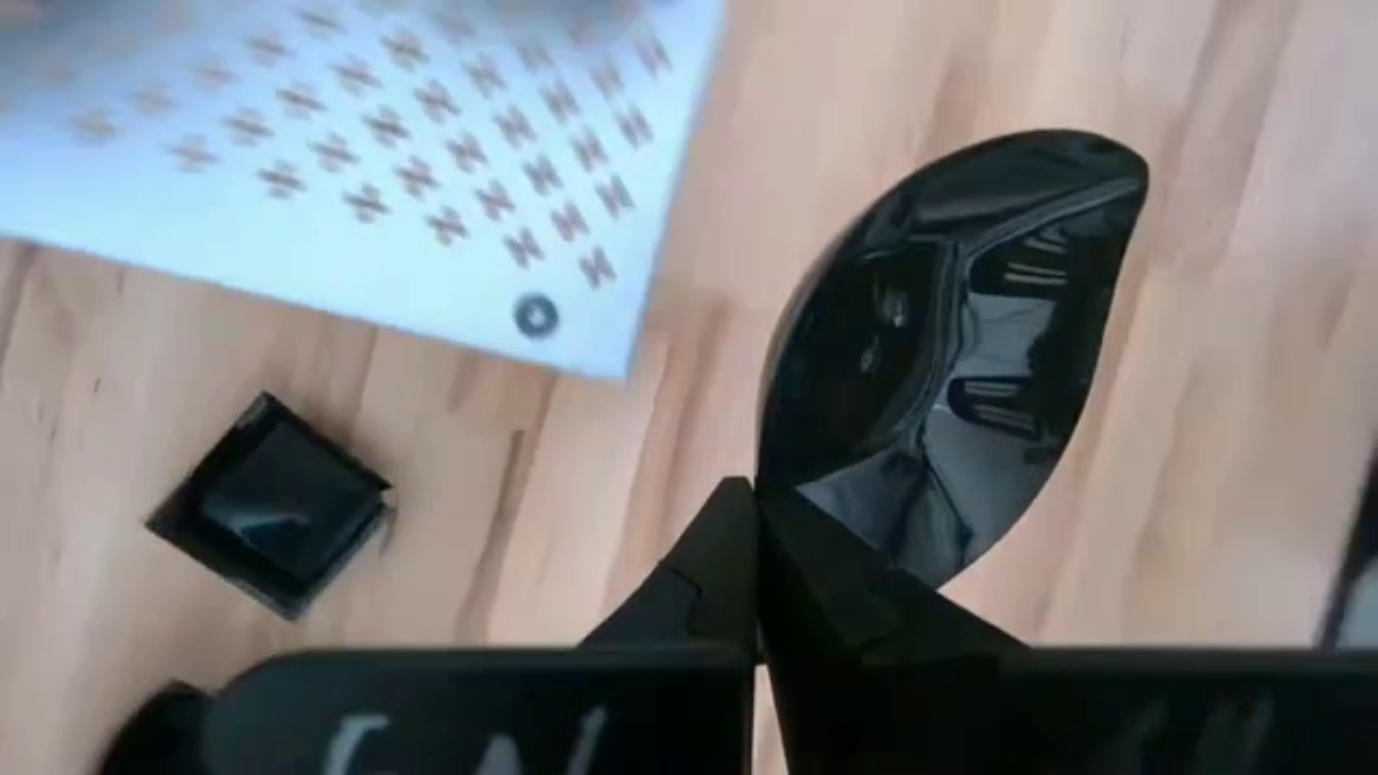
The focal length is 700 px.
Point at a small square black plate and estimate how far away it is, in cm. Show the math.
Location: (274, 509)
Opposite edges: (209, 454), (340, 569)
Size in pixels = √((340 − 209)² + (569 − 454)²) = 174 px
Real size ≈ 6.2 cm
Depth = focal length × real size ÷ size in pixels = 700 × 6.2 ÷ 174 = 24.9 cm
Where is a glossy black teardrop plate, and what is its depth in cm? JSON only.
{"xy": [935, 351], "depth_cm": 11.8}
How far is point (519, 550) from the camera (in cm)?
28.3
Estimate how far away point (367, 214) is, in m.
0.132
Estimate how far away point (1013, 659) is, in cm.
3.8
